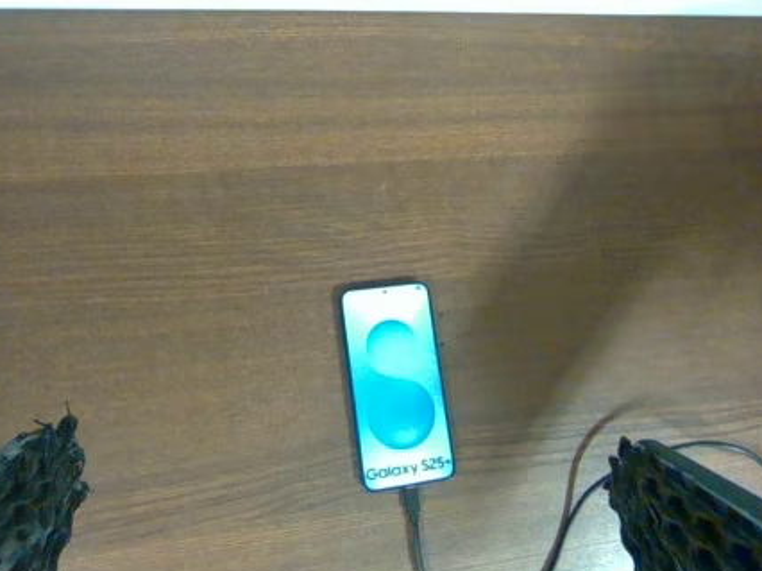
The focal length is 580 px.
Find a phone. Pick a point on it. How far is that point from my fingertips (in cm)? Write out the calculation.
Where the fingertips would meet: at (351, 466), depth ≈ 9.5 cm
Phone: at (385, 310), depth ≈ 47.7 cm
Forward = object depth - fingertip depth = 47.7 - 9.5 = 38.2 cm
Right of the fingertips ≈ 2.4 cm
Down from the fingertips ≈ 0.7 cm
Distance = √(forward² + right² + down²) = √(38.2² + 2.4² + 0.7²) = 38.3 cm
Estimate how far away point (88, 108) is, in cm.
47.4
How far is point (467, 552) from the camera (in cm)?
46.0
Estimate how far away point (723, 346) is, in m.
0.542
